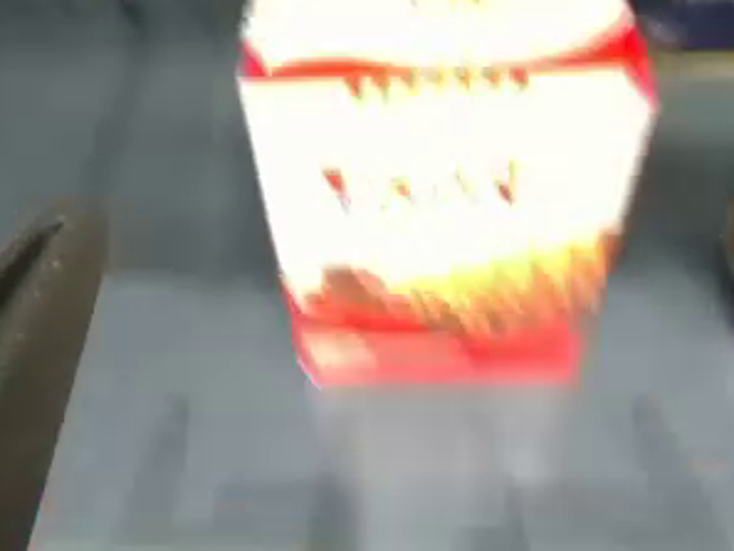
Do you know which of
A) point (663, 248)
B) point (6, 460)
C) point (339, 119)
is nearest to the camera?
point (6, 460)

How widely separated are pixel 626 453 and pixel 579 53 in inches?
5.99

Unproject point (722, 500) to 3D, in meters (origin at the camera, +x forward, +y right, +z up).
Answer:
(0.284, 0.122, -0.077)

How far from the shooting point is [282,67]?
210 millimetres

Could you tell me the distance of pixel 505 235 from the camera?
10.04 inches

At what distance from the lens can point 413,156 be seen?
0.741ft

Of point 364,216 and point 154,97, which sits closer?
point 364,216

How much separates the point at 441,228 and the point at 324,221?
0.035 m

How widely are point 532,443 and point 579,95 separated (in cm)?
13.7

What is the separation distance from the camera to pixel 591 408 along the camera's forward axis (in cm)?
30.8

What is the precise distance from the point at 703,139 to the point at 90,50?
0.329 m

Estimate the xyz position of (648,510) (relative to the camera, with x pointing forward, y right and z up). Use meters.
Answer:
(0.283, 0.096, -0.080)

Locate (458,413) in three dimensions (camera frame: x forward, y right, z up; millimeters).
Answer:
(308, 34, -51)

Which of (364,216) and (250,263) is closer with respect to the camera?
(364,216)

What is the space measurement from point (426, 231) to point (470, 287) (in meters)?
0.035

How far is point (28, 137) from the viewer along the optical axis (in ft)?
1.361

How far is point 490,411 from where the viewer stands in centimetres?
30.8

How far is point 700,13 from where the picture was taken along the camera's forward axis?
0.412m

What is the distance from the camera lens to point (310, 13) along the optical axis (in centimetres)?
22.5

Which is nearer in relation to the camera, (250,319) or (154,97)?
(250,319)

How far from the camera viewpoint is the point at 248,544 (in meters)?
0.280

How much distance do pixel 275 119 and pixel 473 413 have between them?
147 mm

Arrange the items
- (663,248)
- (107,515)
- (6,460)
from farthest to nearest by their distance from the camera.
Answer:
(663,248) → (107,515) → (6,460)
